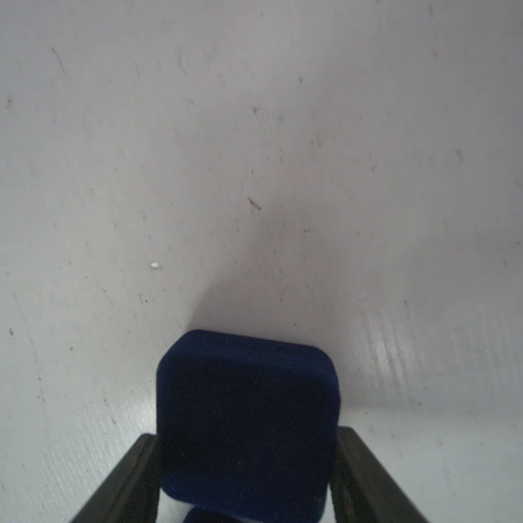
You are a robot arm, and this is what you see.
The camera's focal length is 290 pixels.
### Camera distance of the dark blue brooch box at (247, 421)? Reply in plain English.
The camera is 8.9cm from the dark blue brooch box at (247, 421).

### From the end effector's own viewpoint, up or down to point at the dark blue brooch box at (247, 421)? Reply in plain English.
Nudge it up.

